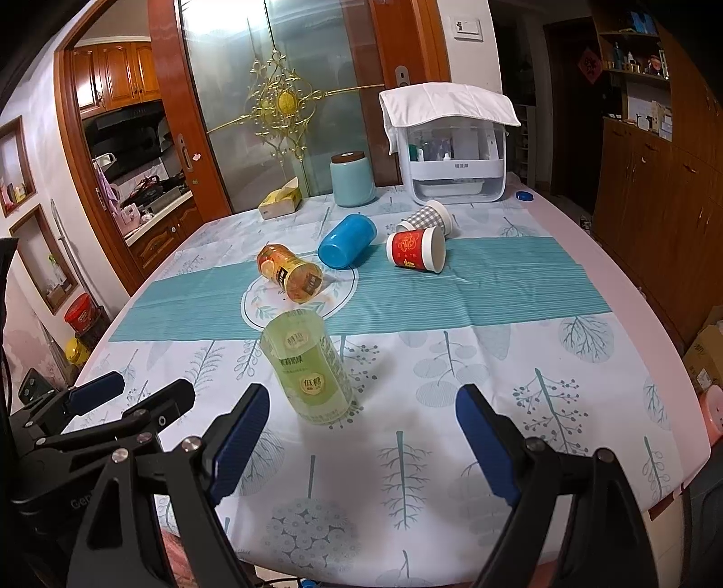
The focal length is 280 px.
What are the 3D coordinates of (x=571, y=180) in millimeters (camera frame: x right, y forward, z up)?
(2312, 2150, 1448)

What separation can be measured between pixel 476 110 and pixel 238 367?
0.647 metres

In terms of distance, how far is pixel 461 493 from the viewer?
18.6 cm

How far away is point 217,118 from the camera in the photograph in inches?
25.51

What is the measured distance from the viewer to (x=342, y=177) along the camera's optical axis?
2.048ft

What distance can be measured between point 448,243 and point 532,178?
3105mm

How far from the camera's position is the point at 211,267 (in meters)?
0.569

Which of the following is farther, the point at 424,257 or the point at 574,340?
the point at 424,257

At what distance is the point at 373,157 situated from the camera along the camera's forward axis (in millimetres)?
769

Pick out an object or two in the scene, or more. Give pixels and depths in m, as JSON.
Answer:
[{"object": "checked grey cup", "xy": [427, 218], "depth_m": 0.442}, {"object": "blue cup", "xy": [347, 241], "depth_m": 0.436}, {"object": "red paper cup", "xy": [416, 249], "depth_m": 0.385}, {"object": "orange cup", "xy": [292, 272], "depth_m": 0.373}]

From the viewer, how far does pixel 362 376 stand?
0.981 feet

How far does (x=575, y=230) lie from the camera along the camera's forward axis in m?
0.457

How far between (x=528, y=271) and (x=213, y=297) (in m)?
0.554

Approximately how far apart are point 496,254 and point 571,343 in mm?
213

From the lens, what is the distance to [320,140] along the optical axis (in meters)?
0.731

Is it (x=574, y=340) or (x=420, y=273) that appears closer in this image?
(x=574, y=340)

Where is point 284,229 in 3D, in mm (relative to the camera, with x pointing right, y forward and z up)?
(-192, 643, 202)

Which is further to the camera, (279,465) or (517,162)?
(517,162)
